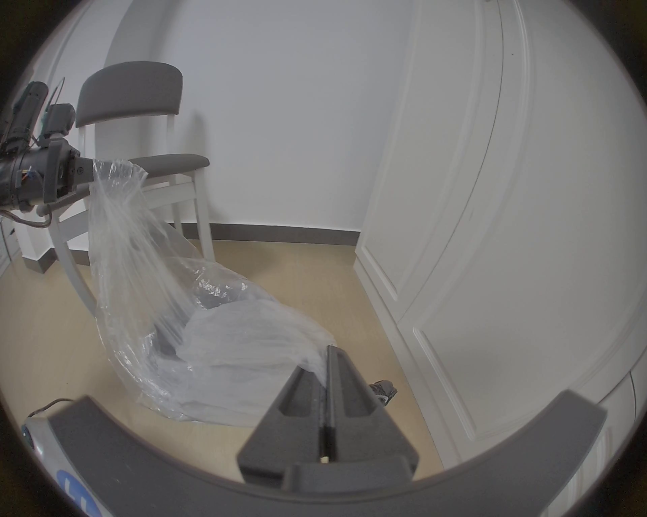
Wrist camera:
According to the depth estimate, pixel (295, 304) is 584 mm from the camera.
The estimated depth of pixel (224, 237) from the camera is 827 mm.
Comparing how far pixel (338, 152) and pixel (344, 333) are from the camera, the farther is pixel (338, 152).
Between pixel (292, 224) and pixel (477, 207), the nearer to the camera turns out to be pixel (477, 207).
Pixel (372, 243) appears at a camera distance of 629 mm.
